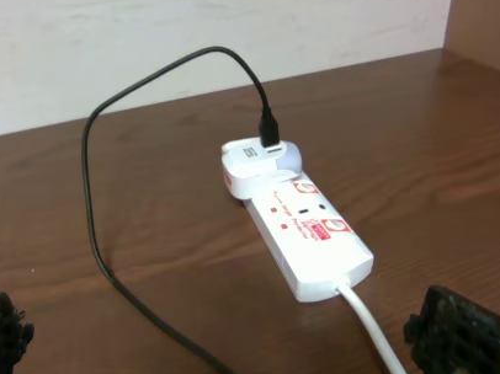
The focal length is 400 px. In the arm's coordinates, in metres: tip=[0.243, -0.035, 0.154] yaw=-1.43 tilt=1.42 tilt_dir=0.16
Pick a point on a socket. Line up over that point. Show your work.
Socket: pixel (304, 229)
Spot straight below the gripper: below the image
Error right in the image ≈ 0.057 m
Error up in the image ≈ 0.178 m
Image right, in the arm's axes = (cos(yaw), sin(yaw)) = (cos(-1.43), sin(-1.43)) = (0.140, -0.990)
Image up, in the arm's axes = (-sin(yaw), cos(yaw)) = (0.990, 0.140)
Move = error right × image right + error up × image up = 0.057 × (0.140, -0.990) + 0.178 × (0.990, 0.140) = (0.184, -0.032) m
New position = tip + move = (0.243, -0.035) + (0.184, -0.032) = (0.427, -0.067) m
Distance to move = √(0.184² + (-0.032)²) = 0.187 m
Lined up already (within 0.02 m)? 0.187 ≥ 0.02, so no
